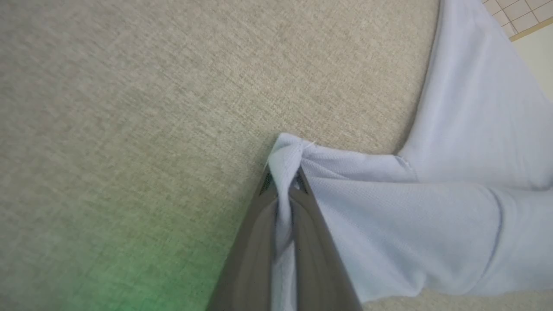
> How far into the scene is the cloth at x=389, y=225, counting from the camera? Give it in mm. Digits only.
108
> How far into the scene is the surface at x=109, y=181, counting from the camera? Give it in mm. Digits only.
74
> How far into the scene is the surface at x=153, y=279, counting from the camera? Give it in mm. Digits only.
76
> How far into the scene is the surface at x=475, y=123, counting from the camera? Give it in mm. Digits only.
160
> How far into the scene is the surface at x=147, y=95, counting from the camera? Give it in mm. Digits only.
80
